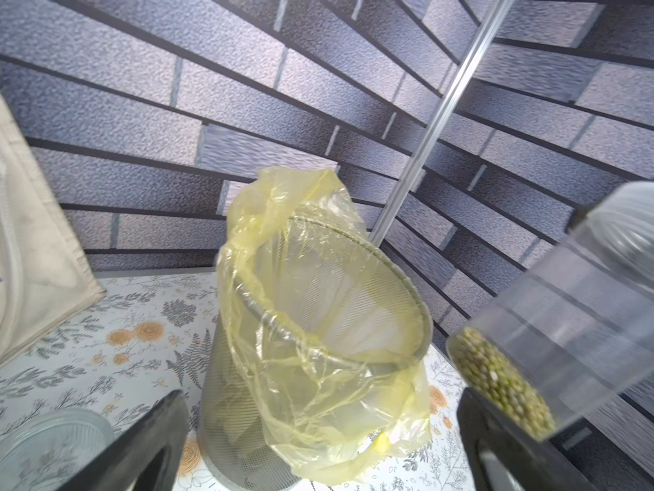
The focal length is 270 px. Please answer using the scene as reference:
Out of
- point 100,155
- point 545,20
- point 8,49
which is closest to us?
point 8,49

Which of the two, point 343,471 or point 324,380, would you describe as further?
point 343,471

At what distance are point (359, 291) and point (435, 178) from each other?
1.939 feet

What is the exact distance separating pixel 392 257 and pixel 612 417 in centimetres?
60.7

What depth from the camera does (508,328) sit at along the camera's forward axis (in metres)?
0.160

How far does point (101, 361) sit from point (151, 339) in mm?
67

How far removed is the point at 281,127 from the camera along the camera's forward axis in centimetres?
58.6

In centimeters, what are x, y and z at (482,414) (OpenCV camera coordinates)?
(4.5, 4.6, 8.2)

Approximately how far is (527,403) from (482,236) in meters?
0.692

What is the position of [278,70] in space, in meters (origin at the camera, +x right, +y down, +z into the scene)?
(-0.092, -0.310, 0.519)

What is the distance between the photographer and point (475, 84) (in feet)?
2.539

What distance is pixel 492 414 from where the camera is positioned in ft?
0.265

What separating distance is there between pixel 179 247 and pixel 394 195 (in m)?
0.675

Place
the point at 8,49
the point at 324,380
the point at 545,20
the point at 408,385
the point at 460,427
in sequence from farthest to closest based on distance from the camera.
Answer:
the point at 545,20 → the point at 8,49 → the point at 408,385 → the point at 324,380 → the point at 460,427

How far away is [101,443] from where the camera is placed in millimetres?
222

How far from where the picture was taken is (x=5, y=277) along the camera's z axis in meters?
0.316

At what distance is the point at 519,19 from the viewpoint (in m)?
0.701

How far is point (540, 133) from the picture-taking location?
666 millimetres

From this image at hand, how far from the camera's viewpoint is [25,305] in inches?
13.08

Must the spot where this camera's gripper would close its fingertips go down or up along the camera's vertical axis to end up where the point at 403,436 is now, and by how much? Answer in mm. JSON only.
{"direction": "down", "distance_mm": 106}

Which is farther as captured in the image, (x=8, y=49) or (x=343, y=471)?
(x=8, y=49)

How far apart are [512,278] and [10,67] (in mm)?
977

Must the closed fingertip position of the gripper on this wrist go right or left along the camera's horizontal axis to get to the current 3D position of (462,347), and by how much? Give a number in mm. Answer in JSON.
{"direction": "right", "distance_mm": 82}

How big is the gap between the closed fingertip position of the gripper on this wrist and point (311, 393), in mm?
110

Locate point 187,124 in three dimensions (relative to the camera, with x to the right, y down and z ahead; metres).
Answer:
(-0.246, -0.199, 0.474)

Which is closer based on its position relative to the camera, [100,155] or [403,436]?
[403,436]

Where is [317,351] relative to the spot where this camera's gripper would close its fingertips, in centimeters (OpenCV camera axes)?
(-0.4, 2.2, 10.4)
